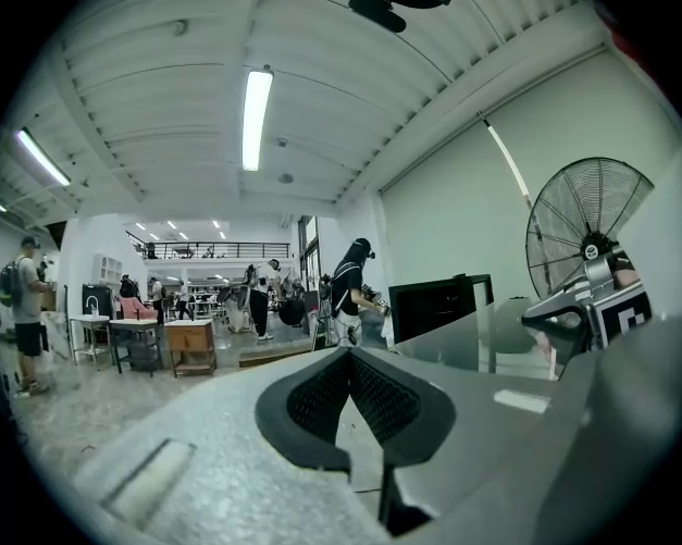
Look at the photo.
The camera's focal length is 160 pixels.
Operator: I need to know which is nearer the camera, the point at (320, 209) or the point at (232, 178).
Robot: the point at (232, 178)
Operator: Work out how far the point at (339, 330) is from the point at (349, 119). Round it.
Robot: 2.3m
Operator: From the camera's viewpoint, is the point at (349, 119) closer in than the point at (351, 187)? (Y/N)
Robot: Y
